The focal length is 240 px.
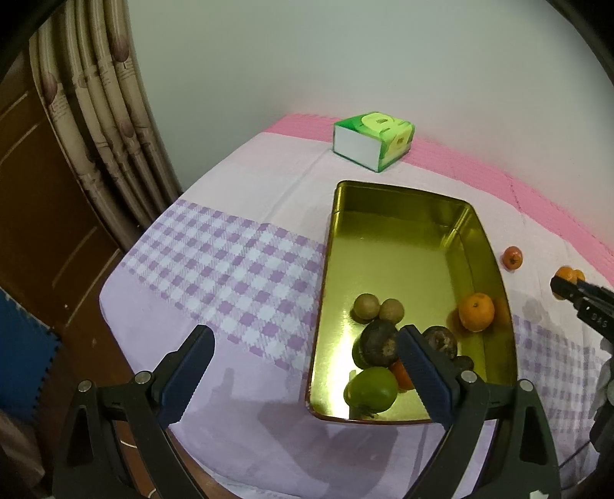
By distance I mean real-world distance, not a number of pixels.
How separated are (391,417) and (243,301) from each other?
0.565 feet

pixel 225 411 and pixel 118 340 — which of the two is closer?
pixel 225 411

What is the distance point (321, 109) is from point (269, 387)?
586 millimetres

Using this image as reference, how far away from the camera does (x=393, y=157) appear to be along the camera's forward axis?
0.36m

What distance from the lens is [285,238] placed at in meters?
0.27

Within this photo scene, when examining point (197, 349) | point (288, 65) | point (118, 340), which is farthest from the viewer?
point (288, 65)

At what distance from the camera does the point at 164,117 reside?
27.35 inches

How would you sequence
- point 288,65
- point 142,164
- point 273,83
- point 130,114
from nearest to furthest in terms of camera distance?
point 288,65, point 273,83, point 130,114, point 142,164

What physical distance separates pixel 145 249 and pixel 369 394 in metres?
0.31

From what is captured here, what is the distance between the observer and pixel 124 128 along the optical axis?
60.6 cm

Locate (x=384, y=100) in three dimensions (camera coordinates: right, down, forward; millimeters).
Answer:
(177, -359, 419)

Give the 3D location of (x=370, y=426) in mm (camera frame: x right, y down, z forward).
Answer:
(52, 132, 151)

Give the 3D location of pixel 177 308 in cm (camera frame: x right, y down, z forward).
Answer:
(-13.3, 5.0, 21.8)

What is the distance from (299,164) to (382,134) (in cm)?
14.3

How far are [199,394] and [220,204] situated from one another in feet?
0.80

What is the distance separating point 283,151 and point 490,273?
0.37 meters

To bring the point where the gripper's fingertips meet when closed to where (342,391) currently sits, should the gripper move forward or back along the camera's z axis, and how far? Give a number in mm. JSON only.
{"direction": "forward", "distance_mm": 40}

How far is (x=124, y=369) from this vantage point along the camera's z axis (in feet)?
2.10

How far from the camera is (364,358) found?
16.7 centimetres

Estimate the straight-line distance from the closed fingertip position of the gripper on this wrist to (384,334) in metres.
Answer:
0.08

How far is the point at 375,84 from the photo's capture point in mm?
398

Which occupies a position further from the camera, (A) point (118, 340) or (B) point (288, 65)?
(B) point (288, 65)

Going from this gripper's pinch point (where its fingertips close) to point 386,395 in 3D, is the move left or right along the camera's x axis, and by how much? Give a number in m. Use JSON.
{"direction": "right", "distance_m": 0.057}

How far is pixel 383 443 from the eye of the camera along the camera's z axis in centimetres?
14.0

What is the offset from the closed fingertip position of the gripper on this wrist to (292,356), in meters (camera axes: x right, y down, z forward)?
(-0.011, 0.046, 0.060)

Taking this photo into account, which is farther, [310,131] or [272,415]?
[310,131]

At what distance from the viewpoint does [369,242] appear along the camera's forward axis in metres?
0.26
